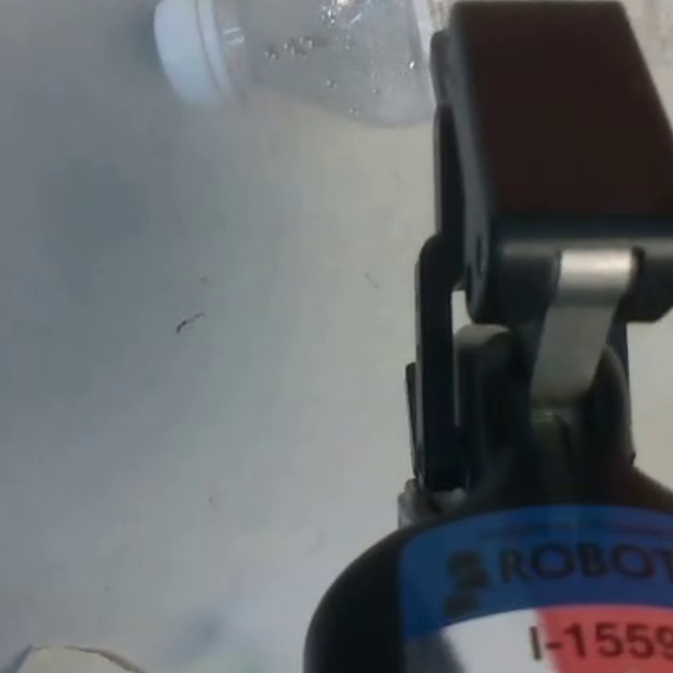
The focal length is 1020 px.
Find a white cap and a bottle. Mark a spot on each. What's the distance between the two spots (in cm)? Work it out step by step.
White cap: at (187, 24), depth ~ 29.0 cm
Bottle: at (328, 24), depth ~ 27.5 cm
Difference across the image ~ 4.0 cm
Depth difference = 29.0 - 27.5 = 1.5 cm
Distance = sqrt(difference across the image**2 + depth difference**2) = sqrt(4.0**2 + 1.5**2) = 4.3 cm
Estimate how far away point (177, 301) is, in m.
0.416
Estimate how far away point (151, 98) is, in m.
0.349
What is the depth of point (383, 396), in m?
0.465
